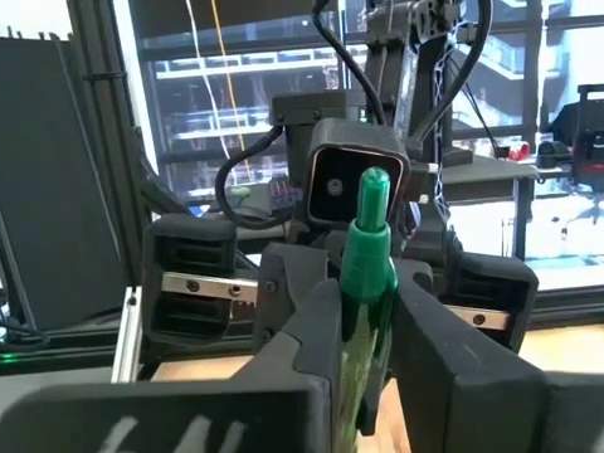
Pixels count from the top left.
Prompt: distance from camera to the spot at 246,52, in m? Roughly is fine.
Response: I'd estimate 3.2 m.

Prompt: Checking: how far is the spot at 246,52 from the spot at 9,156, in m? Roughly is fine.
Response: Best guess: 1.8 m.

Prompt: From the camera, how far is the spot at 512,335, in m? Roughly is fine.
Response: Looks like 0.2 m.

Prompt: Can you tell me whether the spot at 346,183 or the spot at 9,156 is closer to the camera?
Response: The spot at 346,183 is nearer.

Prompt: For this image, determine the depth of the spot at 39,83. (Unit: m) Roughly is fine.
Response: Maybe 2.6 m.

